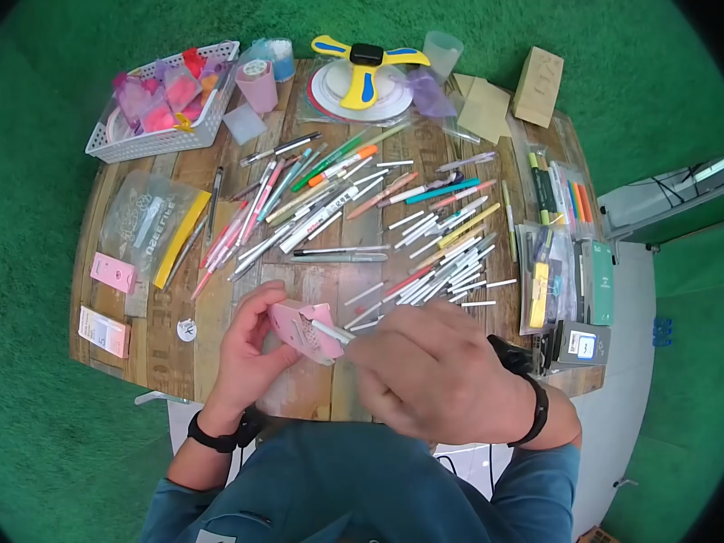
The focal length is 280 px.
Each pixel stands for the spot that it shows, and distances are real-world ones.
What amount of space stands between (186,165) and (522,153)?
656 millimetres

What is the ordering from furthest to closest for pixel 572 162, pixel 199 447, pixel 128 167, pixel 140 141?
pixel 572 162 → pixel 128 167 → pixel 140 141 → pixel 199 447

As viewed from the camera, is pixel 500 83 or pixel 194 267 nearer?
pixel 194 267

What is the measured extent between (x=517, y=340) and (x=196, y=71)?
2.638ft

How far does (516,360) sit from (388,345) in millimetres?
153

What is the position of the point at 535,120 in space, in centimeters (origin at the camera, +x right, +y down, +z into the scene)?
(38.9, -33.2, 45.9)

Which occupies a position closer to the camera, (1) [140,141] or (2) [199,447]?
(2) [199,447]

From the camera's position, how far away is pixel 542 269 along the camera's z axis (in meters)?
0.385

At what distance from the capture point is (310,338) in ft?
0.805

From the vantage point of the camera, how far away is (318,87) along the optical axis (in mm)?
441

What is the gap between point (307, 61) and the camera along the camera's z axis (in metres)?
0.472

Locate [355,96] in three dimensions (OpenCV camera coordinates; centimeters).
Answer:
(-0.7, -27.8, 37.9)

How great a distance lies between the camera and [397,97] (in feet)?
1.470

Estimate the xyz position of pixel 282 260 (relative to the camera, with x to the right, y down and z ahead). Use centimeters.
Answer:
(-11.6, -1.6, 40.1)

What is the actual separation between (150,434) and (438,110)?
1.401 m

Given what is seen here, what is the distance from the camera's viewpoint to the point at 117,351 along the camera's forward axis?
32.9cm

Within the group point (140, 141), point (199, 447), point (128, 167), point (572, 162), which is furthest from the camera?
point (572, 162)

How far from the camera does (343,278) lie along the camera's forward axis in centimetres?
40.4

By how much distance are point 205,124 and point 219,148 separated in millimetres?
58

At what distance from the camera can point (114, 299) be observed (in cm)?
36.0

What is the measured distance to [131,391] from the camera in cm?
72.2

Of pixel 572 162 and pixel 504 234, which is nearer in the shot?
pixel 504 234

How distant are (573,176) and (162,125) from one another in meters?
0.856
